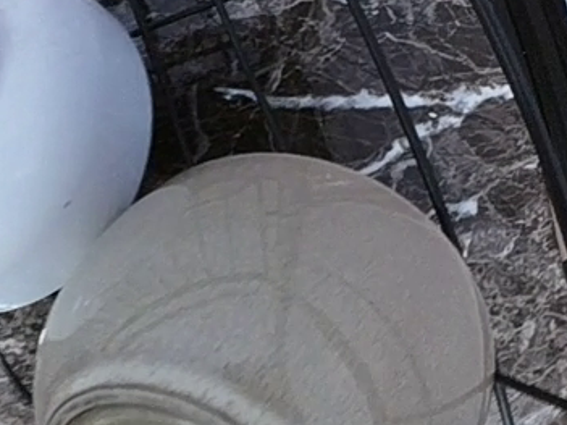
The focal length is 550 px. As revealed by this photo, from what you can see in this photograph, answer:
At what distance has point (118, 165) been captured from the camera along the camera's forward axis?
0.450ft

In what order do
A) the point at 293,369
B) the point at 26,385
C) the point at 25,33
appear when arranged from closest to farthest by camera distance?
1. the point at 293,369
2. the point at 25,33
3. the point at 26,385

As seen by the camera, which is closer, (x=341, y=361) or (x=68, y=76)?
(x=341, y=361)

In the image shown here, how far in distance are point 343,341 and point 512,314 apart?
0.128 m

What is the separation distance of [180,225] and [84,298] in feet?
0.084

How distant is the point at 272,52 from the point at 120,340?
0.429 feet

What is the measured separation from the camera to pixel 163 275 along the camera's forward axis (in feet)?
0.347

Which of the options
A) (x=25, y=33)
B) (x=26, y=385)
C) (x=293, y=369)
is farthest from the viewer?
(x=26, y=385)

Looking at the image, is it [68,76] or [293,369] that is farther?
[68,76]

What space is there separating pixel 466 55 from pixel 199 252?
14.5 centimetres

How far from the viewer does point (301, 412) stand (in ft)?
0.293

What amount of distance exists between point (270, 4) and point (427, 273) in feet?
0.420

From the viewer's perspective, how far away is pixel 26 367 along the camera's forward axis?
18.5 centimetres

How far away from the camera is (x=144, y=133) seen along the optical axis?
14.7 centimetres

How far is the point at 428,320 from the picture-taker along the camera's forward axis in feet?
0.353

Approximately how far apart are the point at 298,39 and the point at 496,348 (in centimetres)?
13.8

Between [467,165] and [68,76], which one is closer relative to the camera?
[68,76]

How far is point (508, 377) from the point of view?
7.76 inches

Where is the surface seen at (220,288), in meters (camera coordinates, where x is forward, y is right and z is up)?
(0.101, -0.012, -0.014)

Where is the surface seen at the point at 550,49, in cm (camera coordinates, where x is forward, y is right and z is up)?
(20.2, 11.0, 6.6)

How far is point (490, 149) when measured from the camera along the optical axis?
0.200 m

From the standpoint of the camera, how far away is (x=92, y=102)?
12.5 centimetres

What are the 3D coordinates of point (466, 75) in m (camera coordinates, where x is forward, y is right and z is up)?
(0.201, 0.071, 0.052)
